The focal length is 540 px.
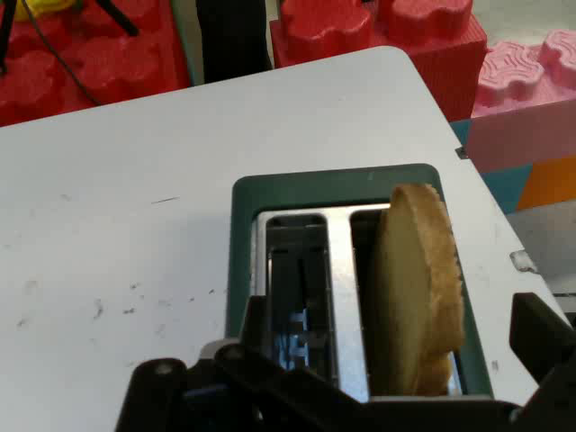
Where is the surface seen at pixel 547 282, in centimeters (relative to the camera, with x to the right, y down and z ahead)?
(51.5, 13.3, 109.3)

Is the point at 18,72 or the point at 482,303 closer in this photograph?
the point at 482,303

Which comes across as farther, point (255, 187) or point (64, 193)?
point (64, 193)

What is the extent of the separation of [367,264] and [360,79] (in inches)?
13.98

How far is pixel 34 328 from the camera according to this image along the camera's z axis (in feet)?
1.56

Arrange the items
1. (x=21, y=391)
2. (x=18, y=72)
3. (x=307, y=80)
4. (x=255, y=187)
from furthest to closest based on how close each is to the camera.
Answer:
(x=18, y=72) > (x=307, y=80) > (x=21, y=391) > (x=255, y=187)

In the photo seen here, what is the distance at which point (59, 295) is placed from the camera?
0.49 m

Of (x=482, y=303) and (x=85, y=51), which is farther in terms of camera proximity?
(x=85, y=51)

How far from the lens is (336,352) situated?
0.869 ft

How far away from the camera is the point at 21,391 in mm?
442

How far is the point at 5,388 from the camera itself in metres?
0.45

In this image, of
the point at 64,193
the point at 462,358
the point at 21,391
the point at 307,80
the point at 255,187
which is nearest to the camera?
the point at 462,358

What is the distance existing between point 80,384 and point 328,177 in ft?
0.89

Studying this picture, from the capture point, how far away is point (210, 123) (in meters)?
0.62

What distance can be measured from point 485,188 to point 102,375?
38.1cm

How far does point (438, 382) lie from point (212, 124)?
0.44m

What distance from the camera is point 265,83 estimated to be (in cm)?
65.5

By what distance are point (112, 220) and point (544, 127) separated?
79.0 cm

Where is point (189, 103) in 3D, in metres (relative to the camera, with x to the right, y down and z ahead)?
(-0.117, -0.132, 0.644)

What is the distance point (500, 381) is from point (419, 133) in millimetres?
269

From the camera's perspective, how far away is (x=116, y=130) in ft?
2.06

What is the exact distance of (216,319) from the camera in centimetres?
46.4

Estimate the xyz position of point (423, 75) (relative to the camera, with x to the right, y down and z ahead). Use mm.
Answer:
(206, -215, 836)
